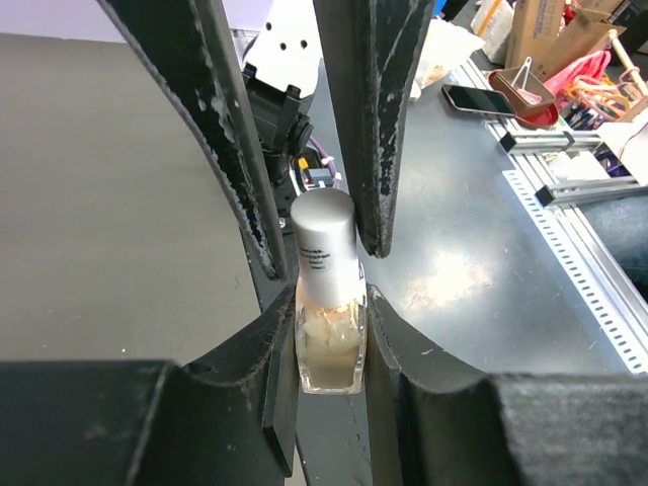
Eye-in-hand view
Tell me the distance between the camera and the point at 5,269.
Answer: 36.7 cm
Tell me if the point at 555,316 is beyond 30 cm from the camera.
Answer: yes
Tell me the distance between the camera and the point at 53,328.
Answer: 35.3 cm
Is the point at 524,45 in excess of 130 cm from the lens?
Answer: yes
